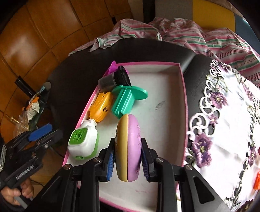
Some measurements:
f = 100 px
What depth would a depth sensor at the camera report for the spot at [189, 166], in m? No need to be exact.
approximately 0.06 metres
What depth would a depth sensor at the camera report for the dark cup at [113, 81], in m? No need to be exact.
approximately 0.20 metres
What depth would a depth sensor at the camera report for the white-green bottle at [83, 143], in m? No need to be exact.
approximately 0.14 metres
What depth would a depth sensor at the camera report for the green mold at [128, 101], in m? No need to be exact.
approximately 0.18 metres
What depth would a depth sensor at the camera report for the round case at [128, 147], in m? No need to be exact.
approximately 0.09 metres
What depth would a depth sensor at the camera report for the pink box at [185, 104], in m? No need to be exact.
approximately 0.14 metres
